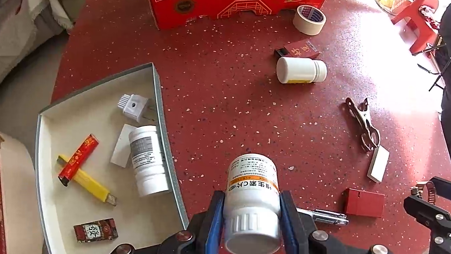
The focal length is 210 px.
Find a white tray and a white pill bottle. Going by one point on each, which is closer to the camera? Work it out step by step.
White tray: at (90, 118), depth ≈ 21.9 cm
White pill bottle: at (251, 182), depth ≈ 10.9 cm
Depths: 10.9 < 21.9
Closer: white pill bottle
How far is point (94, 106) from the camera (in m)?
0.22
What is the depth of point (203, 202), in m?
0.22
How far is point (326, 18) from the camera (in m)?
0.33
